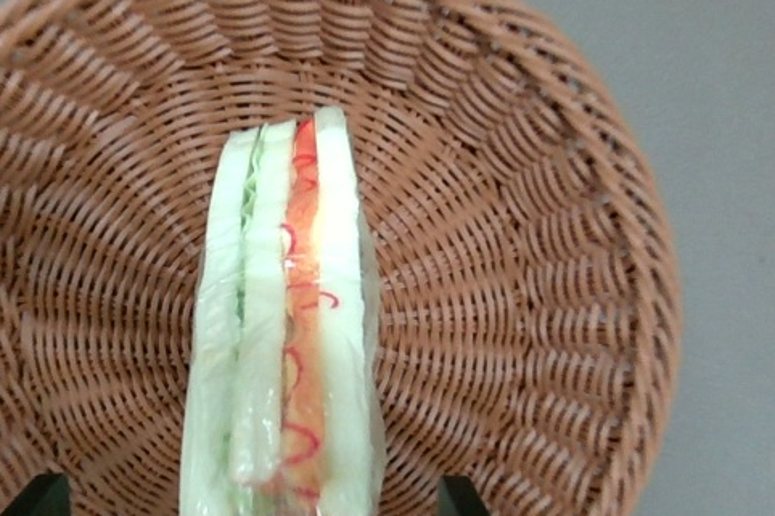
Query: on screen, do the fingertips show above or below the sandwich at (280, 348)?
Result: below
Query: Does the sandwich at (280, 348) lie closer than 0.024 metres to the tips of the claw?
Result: no
